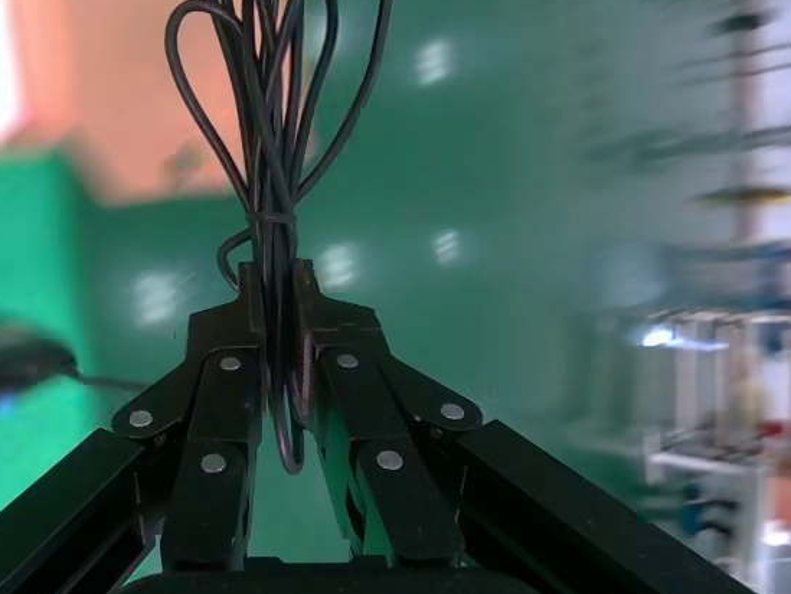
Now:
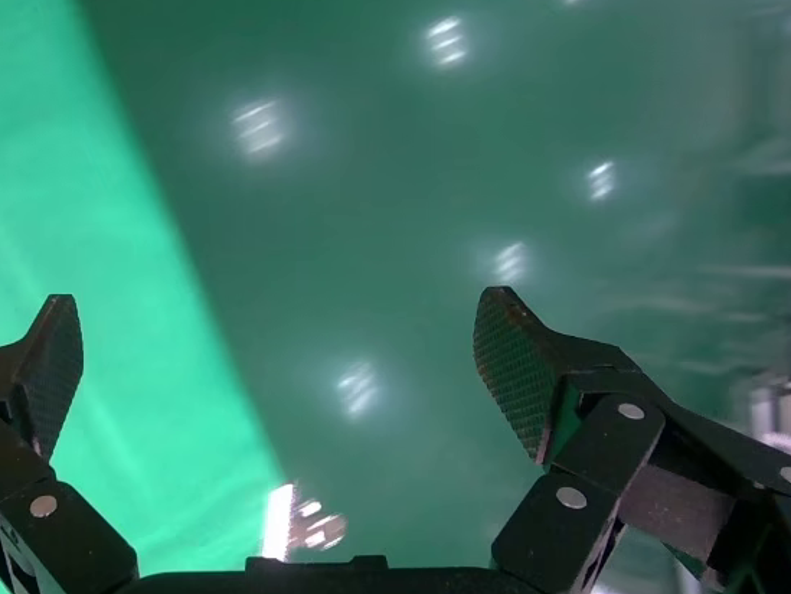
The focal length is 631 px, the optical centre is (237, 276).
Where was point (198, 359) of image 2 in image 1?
hidden
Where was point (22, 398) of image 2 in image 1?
on the gripper
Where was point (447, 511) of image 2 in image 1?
out of view
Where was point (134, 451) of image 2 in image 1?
hidden
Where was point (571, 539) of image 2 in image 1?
on the gripper
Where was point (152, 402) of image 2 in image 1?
hidden
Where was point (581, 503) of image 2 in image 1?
on the gripper
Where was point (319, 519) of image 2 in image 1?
out of view
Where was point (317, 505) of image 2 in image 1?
out of view
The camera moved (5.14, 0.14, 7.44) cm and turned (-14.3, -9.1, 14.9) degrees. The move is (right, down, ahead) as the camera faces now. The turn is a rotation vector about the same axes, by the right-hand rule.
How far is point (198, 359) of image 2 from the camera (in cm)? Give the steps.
Match in image 1: hidden, so can't triangulate
Estimated depth ≈ 44.2 cm
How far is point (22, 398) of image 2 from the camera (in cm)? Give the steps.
Match in image 1: it moves with the camera, so can't triangulate
Estimated depth ≈ 11.3 cm
